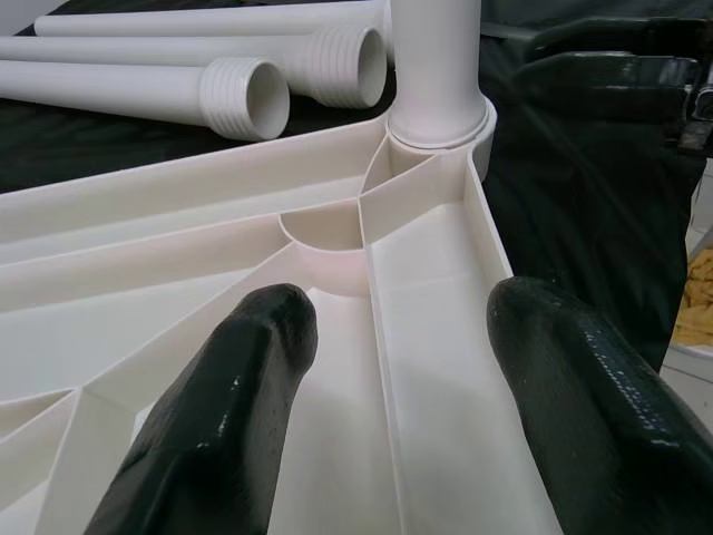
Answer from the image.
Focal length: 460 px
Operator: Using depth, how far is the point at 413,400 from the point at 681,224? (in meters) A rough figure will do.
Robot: 0.16 m.
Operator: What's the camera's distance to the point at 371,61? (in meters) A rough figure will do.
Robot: 0.27 m.
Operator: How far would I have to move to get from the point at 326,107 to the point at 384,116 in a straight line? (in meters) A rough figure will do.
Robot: 0.08 m.
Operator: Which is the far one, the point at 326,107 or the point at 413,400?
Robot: The point at 326,107.
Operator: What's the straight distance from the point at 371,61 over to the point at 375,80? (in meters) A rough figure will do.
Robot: 0.01 m.
